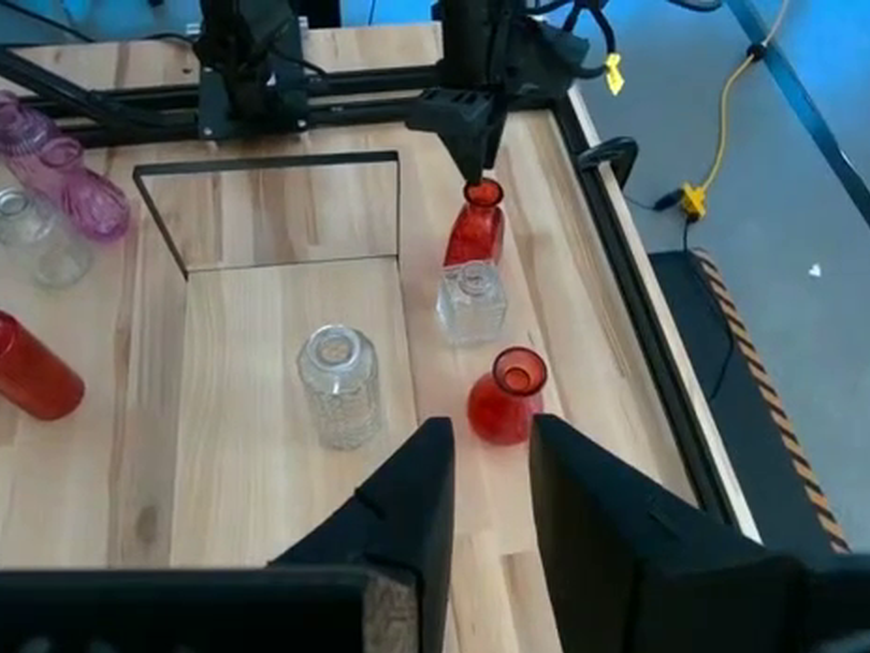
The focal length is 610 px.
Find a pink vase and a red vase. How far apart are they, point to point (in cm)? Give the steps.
Pink vase: pixel (92, 199), depth ≈ 59.8 cm
Red vase: pixel (507, 391), depth ≈ 47.2 cm
Offset in the image plane ≈ 43.4 cm
Depth offset = 59.8 - 47.2 = 12.6 cm
Total distance = √(offset in the image plane² + depth offset²) = √(43.4² + 12.6²) = 45.2 cm
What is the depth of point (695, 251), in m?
1.767
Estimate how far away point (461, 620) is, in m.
0.485
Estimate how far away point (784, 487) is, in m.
1.415
